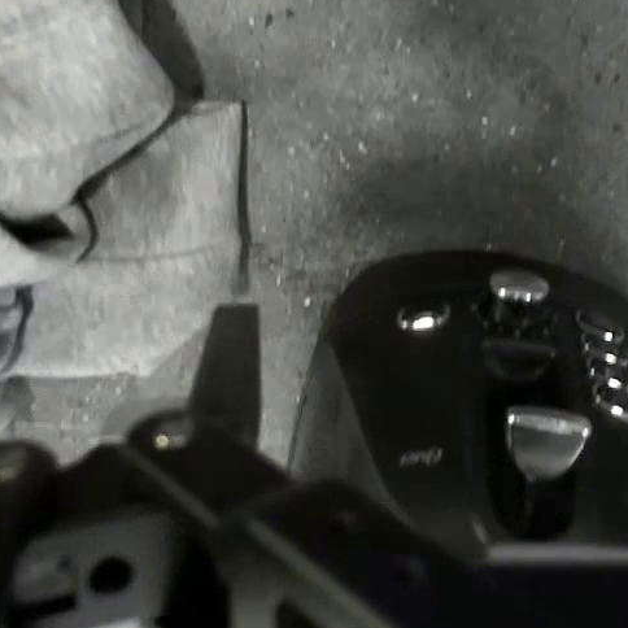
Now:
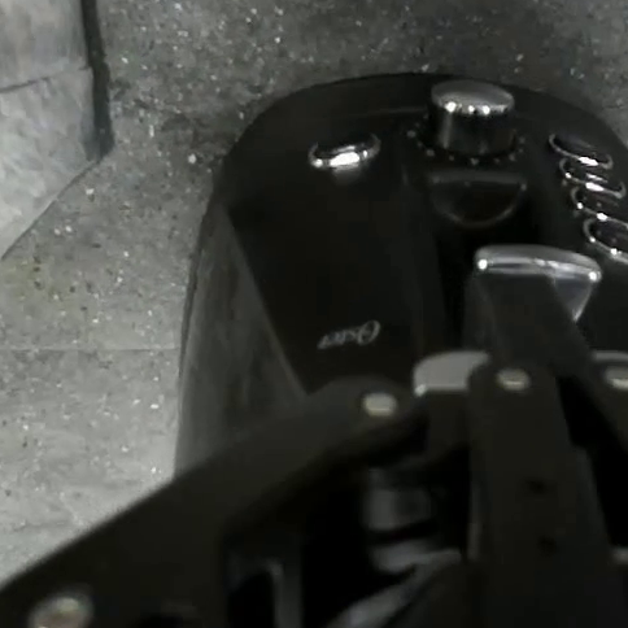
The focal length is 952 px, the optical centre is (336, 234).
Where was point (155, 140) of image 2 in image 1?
[280, 287]
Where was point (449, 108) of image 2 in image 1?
[501, 294]
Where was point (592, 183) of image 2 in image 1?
[604, 353]
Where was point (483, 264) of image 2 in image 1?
[511, 418]
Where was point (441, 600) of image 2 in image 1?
on the gripper
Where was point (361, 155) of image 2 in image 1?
[435, 320]
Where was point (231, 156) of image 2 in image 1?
[337, 303]
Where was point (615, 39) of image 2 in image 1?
out of view
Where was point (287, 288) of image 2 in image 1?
[376, 419]
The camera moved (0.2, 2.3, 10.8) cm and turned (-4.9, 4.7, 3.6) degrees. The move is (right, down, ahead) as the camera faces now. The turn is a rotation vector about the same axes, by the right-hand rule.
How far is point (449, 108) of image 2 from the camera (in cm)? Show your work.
Match in image 1: (501, 294)
Lens distortion: small
Corrected for the turn = (501, 294) rotated by (4.9, -4.7, -3.6) degrees = (422, 204)
Disparity in y = 204 - 108 = 96 px
Pixels from centre = 204 - 234 = -30 px
Depth = (focal length * move down - pixels from centre * move ahead) / disparity = (952 * 2.3 - (-30) * 10.8) / 96 = (2189.6 - (-324)) / 96 = 2513.6 / 96 = 26.2 cm
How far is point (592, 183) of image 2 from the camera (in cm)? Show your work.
Match in image 1: (604, 353)
Lens distortion: small
Corrected for the turn = (604, 353) rotated by (4.9, -4.7, -3.6) degrees = (524, 255)
Disparity in y = 255 - 183 = 72 px
Pixels from centre = 255 - 234 = 21 px
Depth = (focal length * move down - pixels from centre * move ahead) / disparity = (952 * 2.3 - 21 * 10.8) / 72 = (2189.6 - 226.8) / 72 = 1962.8 / 72 = 27.3 cm
